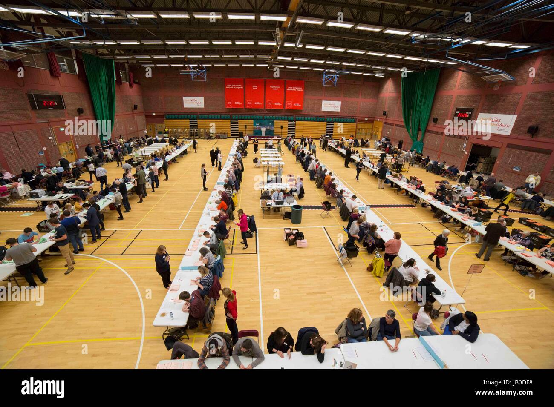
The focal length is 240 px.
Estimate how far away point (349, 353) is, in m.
4.375
